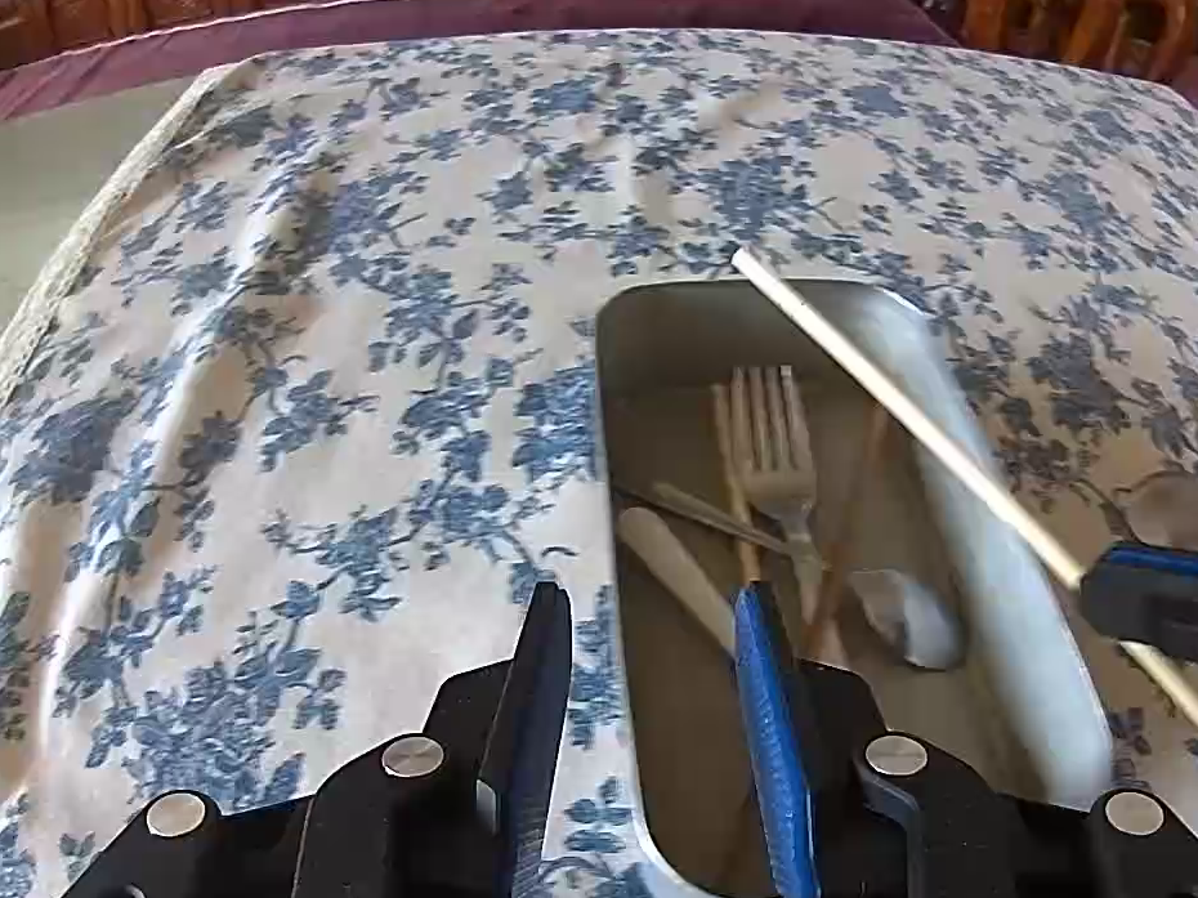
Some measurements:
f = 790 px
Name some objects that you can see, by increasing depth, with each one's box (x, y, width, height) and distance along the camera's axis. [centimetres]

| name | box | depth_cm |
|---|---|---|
| silver spoon | [848, 568, 118, 102] | 25.2 |
| silver fork | [730, 366, 118, 300] | 28.7 |

